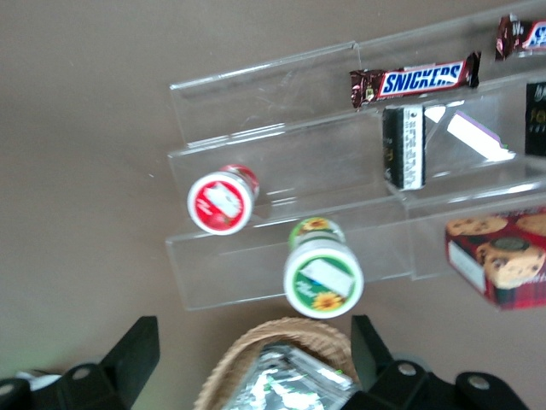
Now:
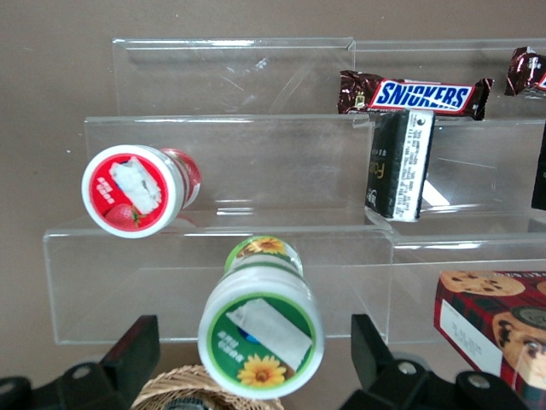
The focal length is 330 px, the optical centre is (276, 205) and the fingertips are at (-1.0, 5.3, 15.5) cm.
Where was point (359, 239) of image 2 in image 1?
[381, 208]
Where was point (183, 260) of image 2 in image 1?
[258, 242]
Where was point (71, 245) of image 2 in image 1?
[186, 245]
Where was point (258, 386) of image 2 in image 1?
[325, 310]
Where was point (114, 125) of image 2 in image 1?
[189, 156]
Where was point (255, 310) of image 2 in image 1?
[316, 266]
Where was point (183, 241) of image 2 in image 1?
[256, 230]
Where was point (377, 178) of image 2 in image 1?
[388, 160]
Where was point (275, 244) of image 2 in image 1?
[321, 222]
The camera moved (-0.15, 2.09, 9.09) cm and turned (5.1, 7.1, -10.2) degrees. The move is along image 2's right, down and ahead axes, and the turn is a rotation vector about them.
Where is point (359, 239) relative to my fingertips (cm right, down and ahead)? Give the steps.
In image 1: (381, 208)
Lens distortion: small
Without the rotation = (381, 208) rotated by (-5.1, -7.1, 10.2) degrees = (334, 251)
Parallax in x = 334 − 359 = -25 px
Pixels from centre = 334 − 276 = 58 px
Depth = (focal length × move right − pixels from centre × move ahead) ÷ parallax = (330 × (-0.15) − 58 × 9.09) ÷ (-25) = (-49.5 − 527.22) ÷ (-25) = -576.72 ÷ (-25) = 23.1 cm
Right of the camera = (x − centre x) × depth ÷ focal length = (359 − 276) × 23.1 ÷ 330 = 5.8 cm
Down from the camera = (y − centre y) × depth ÷ focal length = (239 − 205) × 23.1 ÷ 330 = 2.4 cm
Offset = (right, down, depth) − fingertips = (5.8, 2.4, 23.1) − (-1.0, 5.3, 15.5) = (6.8, -2.9, 7.6) cm
Between the fingers? no
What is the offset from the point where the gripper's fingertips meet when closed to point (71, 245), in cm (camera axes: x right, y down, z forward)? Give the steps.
In image 1: (186, 245)
Lens distortion: small
Without the rotation = (186, 245) rotated by (-5.1, -7.1, 10.2) degrees = (130, 256)
Parallax in x = 130 − 71 = 59 px
Pixels from centre = 130 − 276 = -146 px
Depth = (focal length × move right − pixels from centre × move ahead) ÷ parallax = (330 × (-0.15) − (-146) × 9.09) ÷ 59 = (-49.5 − (-1327.14)) ÷ 59 = 1277.64 ÷ 59 = 21.7 cm
Right of the camera ≈ -13.7 cm
Down from the camera ≈ 2.7 cm
Offset = (right, down, depth) − fingertips = (-13.7, 2.7, 21.7) − (-1.0, 5.3, 15.5) = (-12.7, -2.6, 6.2) cm
Between the fingers? no
